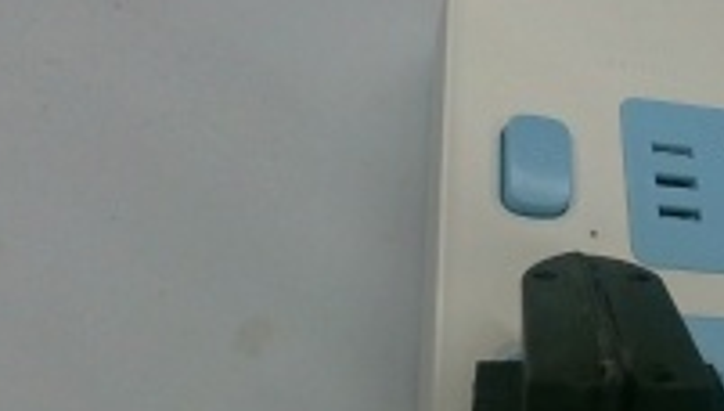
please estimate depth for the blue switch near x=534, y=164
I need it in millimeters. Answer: 127 millimeters.
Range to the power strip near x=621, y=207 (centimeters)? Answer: 12.6 centimeters.
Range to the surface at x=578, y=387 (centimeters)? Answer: 7.3 centimeters.
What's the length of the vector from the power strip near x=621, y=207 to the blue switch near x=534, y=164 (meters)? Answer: 0.016 meters.
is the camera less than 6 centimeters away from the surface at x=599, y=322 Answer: No.
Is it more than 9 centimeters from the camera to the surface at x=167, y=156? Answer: Yes.
